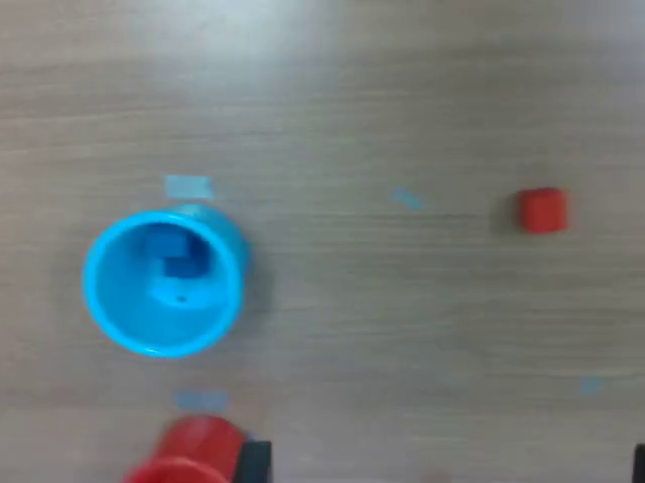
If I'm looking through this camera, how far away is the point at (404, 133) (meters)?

about 0.431 meters

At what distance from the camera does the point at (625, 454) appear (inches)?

about 19.6 inches

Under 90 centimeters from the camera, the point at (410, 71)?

yes

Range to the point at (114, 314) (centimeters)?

about 41.6 centimeters

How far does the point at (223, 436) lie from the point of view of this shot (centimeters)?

about 48.4 centimeters

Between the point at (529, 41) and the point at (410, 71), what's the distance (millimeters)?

about 79 millimeters

